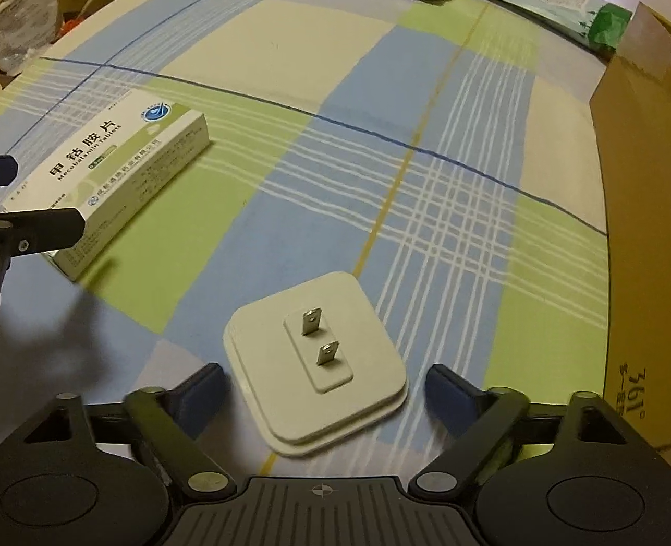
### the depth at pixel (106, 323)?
Approximately 0.164 metres

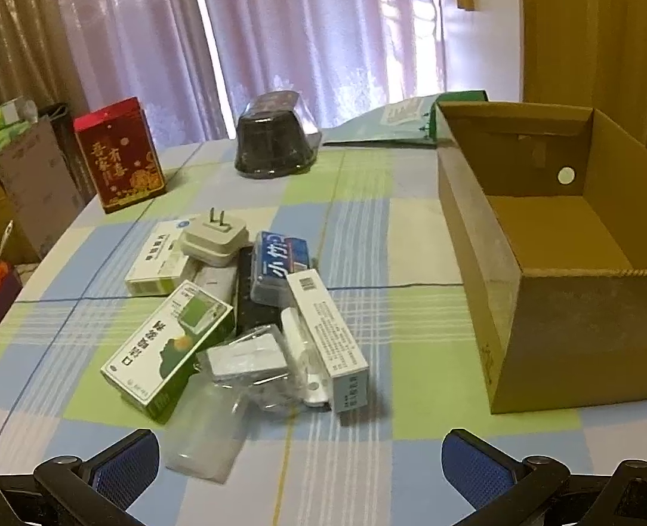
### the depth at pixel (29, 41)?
Approximately 1.436 metres

